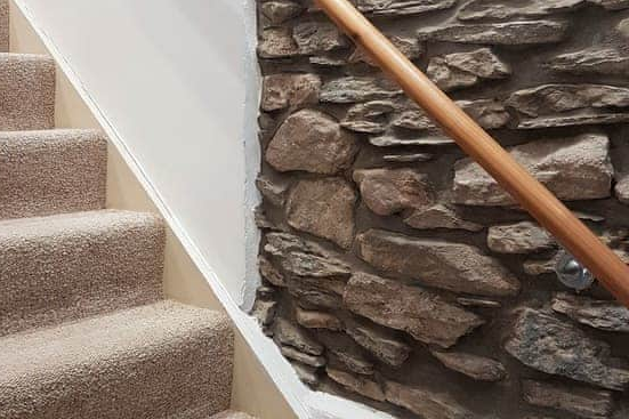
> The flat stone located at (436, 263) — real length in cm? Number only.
27
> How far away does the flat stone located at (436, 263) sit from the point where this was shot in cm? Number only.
166
